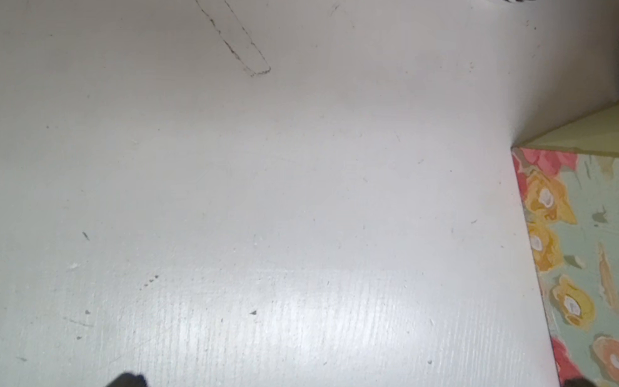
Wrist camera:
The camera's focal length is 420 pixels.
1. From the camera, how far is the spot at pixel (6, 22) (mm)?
Approx. 188 mm.
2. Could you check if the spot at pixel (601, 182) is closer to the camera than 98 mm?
No.
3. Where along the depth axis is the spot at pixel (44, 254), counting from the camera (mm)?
Approx. 206 mm.
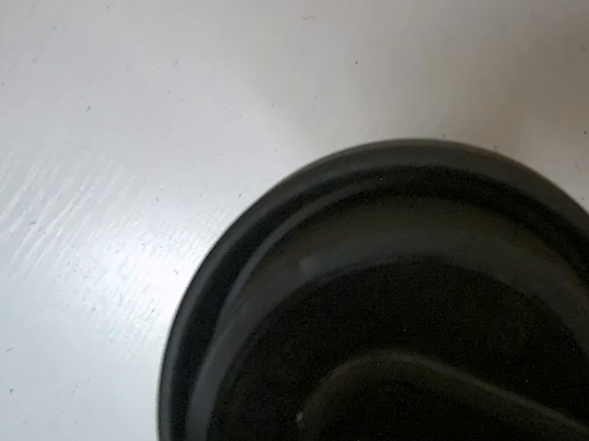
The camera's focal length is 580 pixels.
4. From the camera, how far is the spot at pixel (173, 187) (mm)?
Approx. 234 mm.
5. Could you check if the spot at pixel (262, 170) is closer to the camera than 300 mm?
Yes.
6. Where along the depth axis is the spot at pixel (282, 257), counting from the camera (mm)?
Approx. 91 mm.
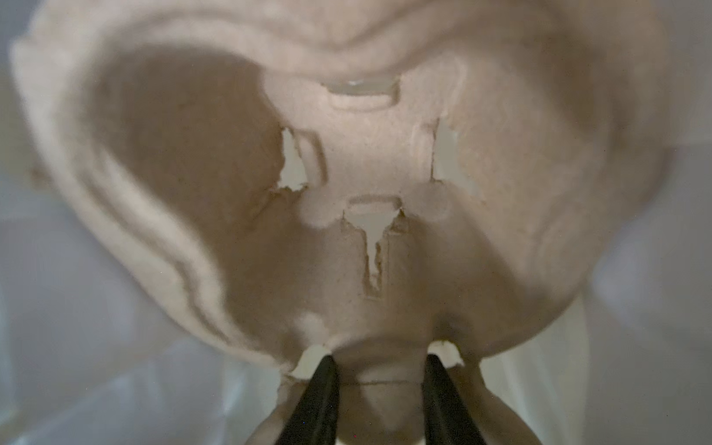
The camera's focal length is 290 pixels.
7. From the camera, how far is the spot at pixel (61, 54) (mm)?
Approx. 51 mm.
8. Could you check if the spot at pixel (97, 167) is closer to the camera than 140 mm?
Yes.
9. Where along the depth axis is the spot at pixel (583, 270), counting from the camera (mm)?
Approx. 87 mm.
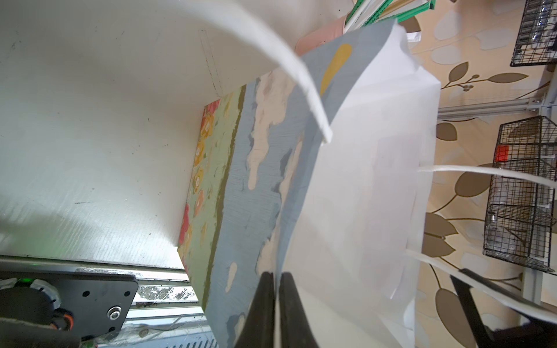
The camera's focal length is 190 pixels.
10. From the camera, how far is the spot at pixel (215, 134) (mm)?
Approx. 233 mm.
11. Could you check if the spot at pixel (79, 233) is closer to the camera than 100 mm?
No.
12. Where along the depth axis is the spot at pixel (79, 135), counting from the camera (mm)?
Approx. 215 mm.
